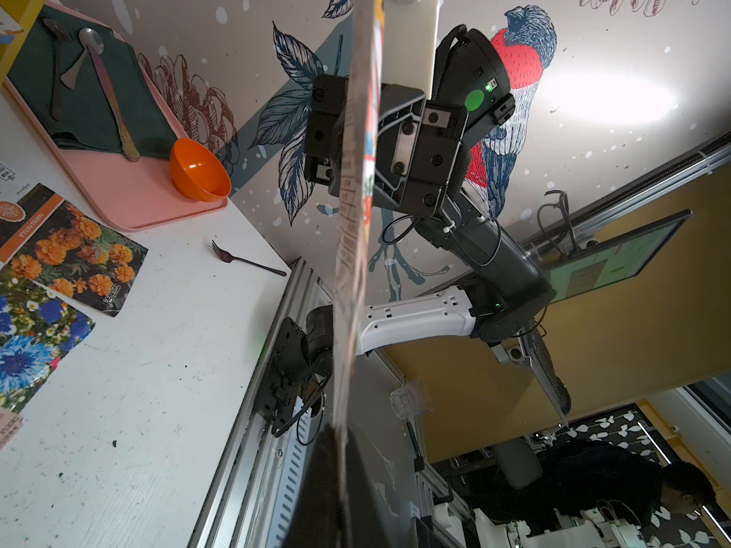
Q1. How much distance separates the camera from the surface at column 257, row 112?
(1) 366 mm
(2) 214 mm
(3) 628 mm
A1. (3) 628 mm

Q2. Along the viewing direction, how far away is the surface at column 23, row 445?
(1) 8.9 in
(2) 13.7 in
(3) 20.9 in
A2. (1) 8.9 in

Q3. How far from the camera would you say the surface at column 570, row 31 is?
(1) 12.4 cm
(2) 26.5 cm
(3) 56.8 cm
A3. (3) 56.8 cm

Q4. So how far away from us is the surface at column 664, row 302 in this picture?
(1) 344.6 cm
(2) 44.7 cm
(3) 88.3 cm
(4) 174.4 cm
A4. (3) 88.3 cm

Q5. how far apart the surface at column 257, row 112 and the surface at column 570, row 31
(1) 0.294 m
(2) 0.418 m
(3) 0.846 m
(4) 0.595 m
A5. (4) 0.595 m

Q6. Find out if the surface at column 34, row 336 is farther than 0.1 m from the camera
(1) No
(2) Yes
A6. (2) Yes

